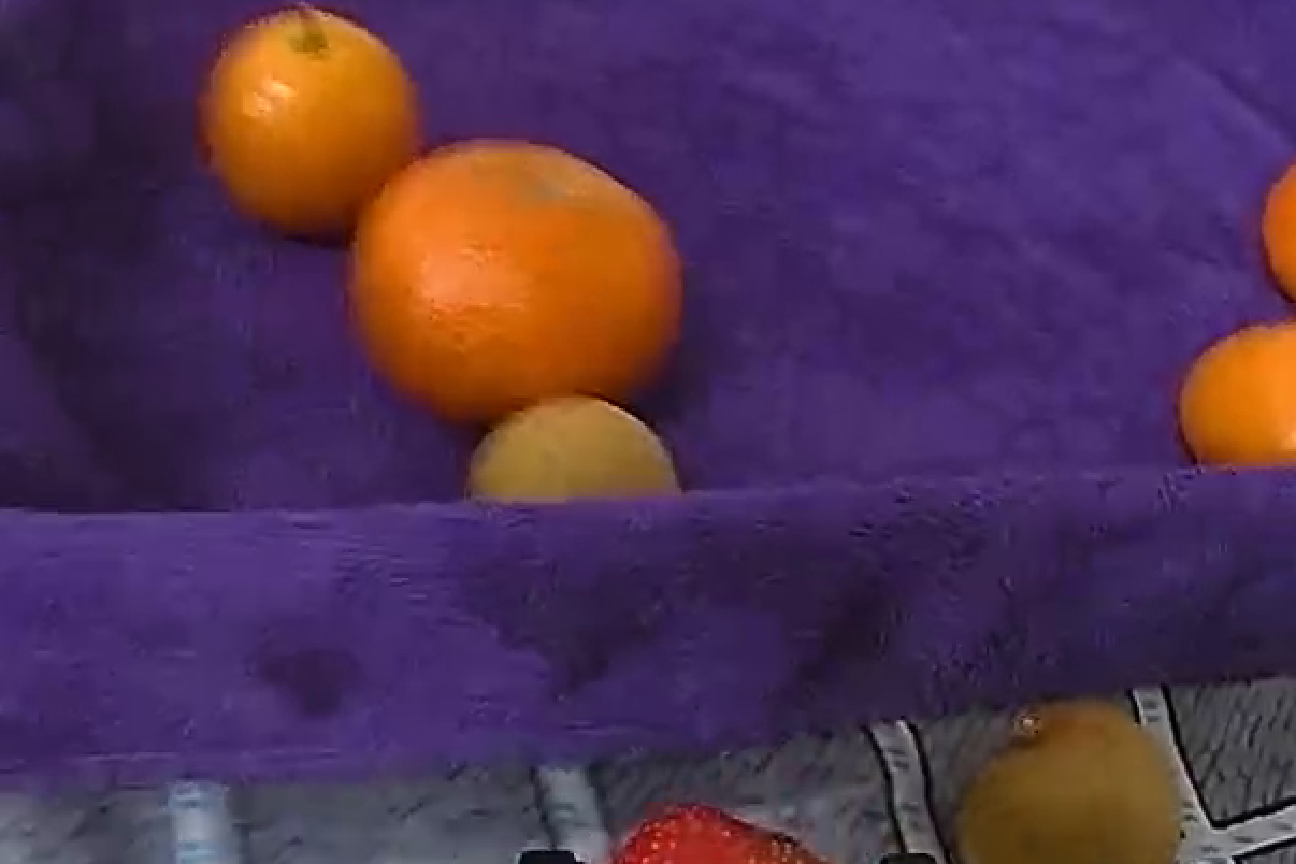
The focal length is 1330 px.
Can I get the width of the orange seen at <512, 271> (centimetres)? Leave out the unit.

4.0

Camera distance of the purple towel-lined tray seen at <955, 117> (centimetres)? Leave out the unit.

25.3

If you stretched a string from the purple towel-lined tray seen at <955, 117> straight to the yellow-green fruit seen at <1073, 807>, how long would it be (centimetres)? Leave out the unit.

16.1

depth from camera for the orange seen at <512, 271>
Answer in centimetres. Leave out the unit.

15.3

